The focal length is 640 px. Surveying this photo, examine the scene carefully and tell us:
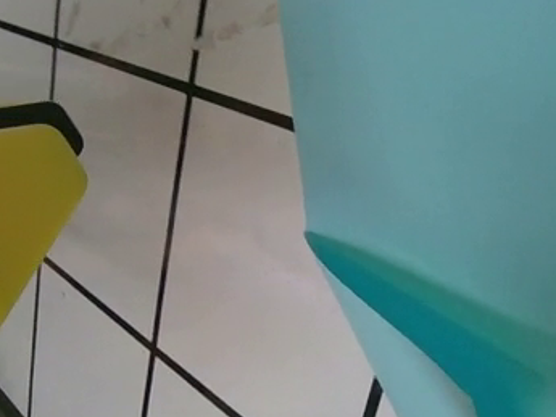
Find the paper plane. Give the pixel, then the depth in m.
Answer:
[484,139], 0.135 m

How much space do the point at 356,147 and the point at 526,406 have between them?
74 mm

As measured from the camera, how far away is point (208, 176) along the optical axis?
0.22 m

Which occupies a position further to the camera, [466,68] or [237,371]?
[237,371]

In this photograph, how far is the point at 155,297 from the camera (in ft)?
0.80

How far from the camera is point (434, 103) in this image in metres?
0.14

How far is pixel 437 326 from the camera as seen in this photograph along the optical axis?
0.480 feet

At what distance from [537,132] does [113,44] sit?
0.578ft

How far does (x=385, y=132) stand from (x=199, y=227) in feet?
0.29

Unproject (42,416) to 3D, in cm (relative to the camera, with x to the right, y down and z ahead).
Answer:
(-12.3, 10.9, 32.7)

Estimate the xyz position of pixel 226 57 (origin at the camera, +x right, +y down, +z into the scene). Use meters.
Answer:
(-0.016, -0.047, 0.205)

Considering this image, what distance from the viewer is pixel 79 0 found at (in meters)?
0.27

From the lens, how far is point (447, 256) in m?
0.14

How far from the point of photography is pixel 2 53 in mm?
327

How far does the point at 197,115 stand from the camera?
21.8cm

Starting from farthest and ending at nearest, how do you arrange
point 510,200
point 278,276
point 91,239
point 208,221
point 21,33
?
point 21,33 → point 91,239 → point 208,221 → point 278,276 → point 510,200

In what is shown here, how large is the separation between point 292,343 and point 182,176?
0.07m

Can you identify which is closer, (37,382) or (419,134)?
(419,134)
